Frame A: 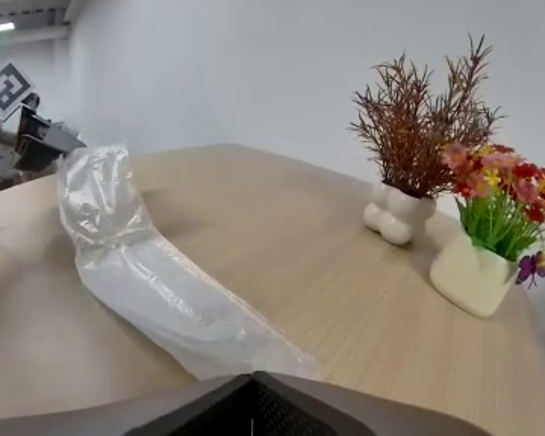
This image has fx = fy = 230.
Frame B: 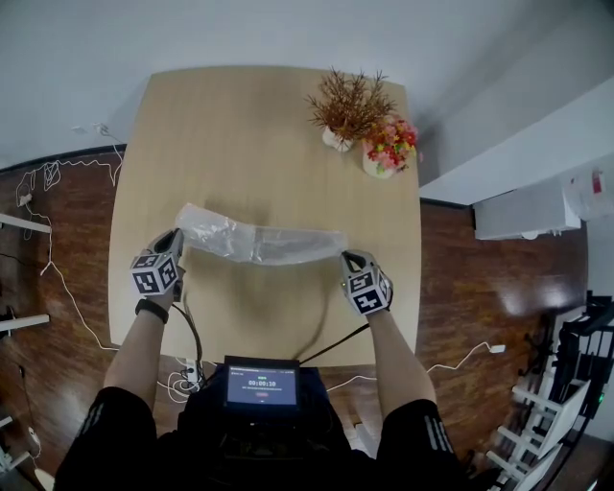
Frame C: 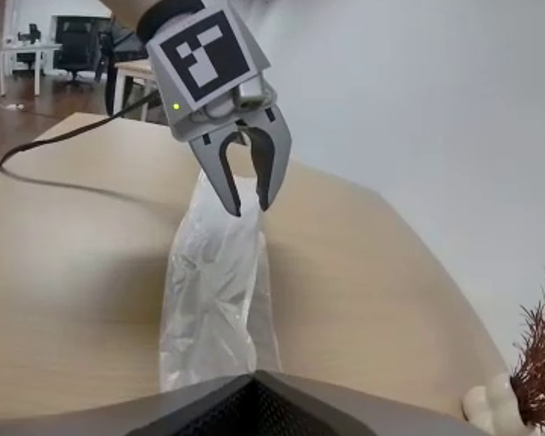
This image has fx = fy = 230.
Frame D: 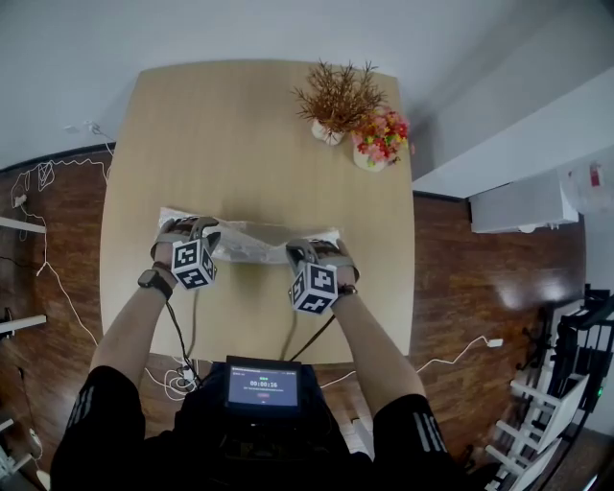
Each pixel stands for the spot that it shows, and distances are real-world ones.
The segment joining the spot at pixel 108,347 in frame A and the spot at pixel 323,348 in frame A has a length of 17.3 cm.
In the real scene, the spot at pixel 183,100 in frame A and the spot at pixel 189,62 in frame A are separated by 19.9 cm, point to point.
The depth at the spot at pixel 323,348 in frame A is 16.5 cm.
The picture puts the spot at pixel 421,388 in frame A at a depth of 13.6 cm.
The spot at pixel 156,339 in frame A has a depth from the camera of 14.8 cm.
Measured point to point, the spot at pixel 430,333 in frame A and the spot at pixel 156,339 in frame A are 25.7 cm apart.
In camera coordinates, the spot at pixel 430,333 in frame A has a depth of 18.9 cm.
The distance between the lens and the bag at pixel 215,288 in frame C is 22.5 cm.
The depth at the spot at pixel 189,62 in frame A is 102.9 cm.
